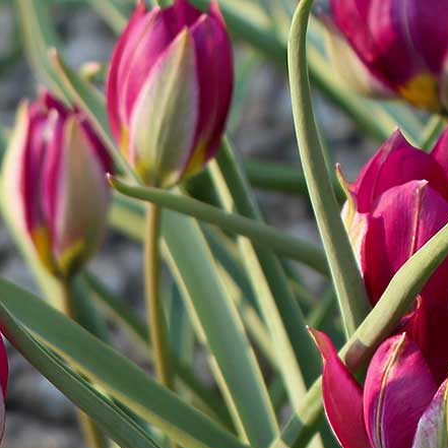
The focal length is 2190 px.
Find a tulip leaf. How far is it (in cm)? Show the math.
Position in the image: (231, 224)
Opposite edges: (109, 179), (326, 260)
Span in pixels = sqrt((326 - 109)^2 + (260 - 179)^2) = 232 px
True span: about 4.9 cm
Depth = focal length * true span / span in pixels = 2190 * 4.9 / 232 = 46.3 cm
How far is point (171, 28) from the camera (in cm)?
49.8
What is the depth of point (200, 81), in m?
0.49
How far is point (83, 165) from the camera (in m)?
0.54
